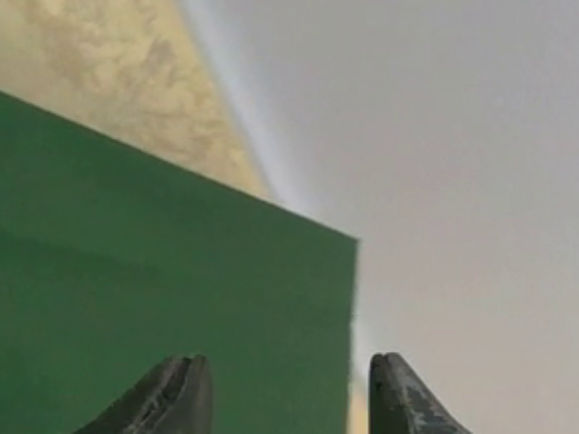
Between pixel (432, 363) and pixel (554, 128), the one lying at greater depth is pixel (432, 363).
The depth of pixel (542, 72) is 15.4 inches.
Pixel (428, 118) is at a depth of 17.2 inches.
